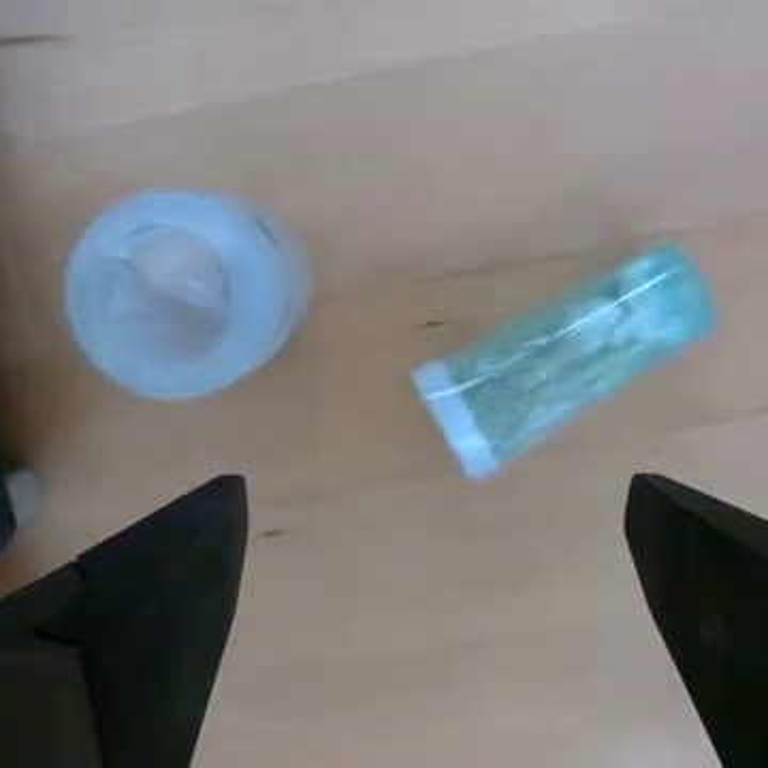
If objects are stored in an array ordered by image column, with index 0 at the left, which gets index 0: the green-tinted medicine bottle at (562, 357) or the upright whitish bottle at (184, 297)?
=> the upright whitish bottle
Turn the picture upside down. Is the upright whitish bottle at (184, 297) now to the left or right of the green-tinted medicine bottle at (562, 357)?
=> right
